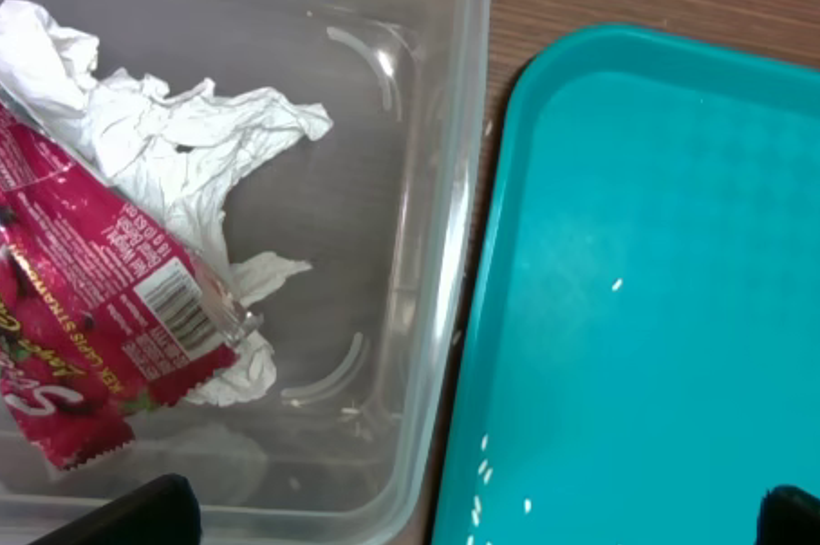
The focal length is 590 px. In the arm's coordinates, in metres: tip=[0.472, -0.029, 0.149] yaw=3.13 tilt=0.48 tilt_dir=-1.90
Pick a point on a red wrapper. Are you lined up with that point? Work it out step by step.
Red wrapper: at (64, 300)
Going straight down, the gripper lands at: (442, 438)
Offset right in the image: about -0.112 m
Offset up in the image: about 0.033 m
Image right, in the arm's axes = (cos(yaw), sin(yaw)) = (cos(3.13), sin(3.13)) = (-1.000, 0.012)
Image up, in the arm's axes = (-sin(yaw), cos(yaw)) = (-0.012, -1.000)
Move = offset right * image right + offset up * image up = -0.112 * (-1.000, 0.012) + 0.033 * (-0.012, -1.000) = (0.112, -0.034) m
Goal = tip + move = (0.472, -0.029) + (0.112, -0.034) = (0.584, -0.063) m
Length of the move = sqrt(0.112^2 + (-0.034)^2) = 0.117 m
Lined up (within 0.02 m)? 0.117 >= 0.02, so no
